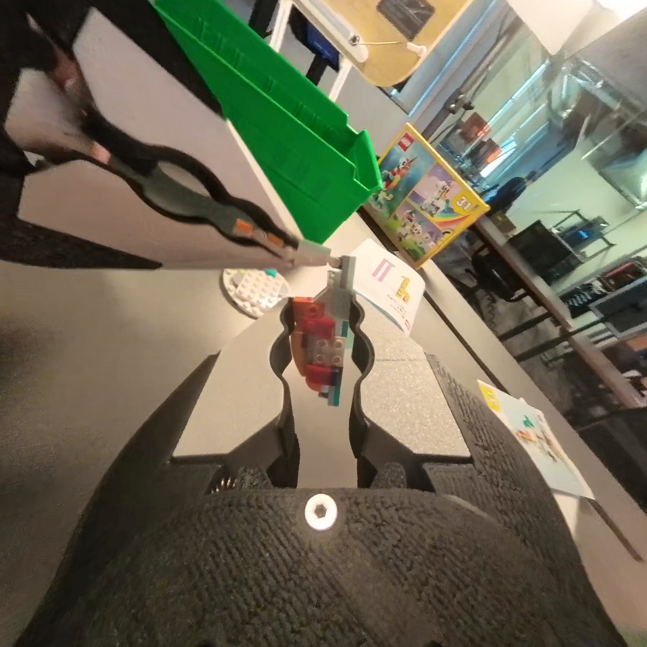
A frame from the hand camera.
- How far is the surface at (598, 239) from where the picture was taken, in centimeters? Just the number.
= 457.4
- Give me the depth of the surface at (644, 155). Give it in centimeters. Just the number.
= 412.2
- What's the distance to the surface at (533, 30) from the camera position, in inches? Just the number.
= 19.3
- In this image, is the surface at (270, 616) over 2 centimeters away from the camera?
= Yes
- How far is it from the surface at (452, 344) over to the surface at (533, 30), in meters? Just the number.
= 0.598
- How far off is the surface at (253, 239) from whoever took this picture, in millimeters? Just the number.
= 130
